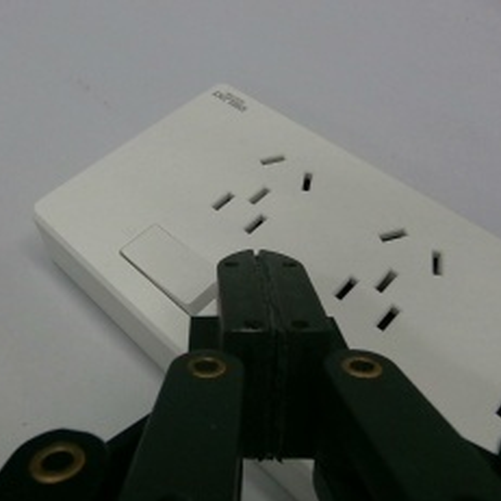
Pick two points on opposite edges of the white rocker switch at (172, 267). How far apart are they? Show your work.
Real size ≈ 1.3 cm
Opposite edges: (158, 285), (189, 249)
Apparent size = √((189 − 158)² + (285 − 249)²) = 48 px
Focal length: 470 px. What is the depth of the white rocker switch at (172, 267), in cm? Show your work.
Depth = focal length × real size / apparent size = 470 × 1.3 / 48 = 12.7 cm
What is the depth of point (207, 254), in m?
0.128
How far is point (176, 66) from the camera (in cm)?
22.0
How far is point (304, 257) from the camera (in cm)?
12.7
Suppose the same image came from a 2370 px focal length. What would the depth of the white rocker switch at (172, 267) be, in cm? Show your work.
Depth = focal length × real size / apparent size = 2370 × 1.3 / 48 = 64.2 cm
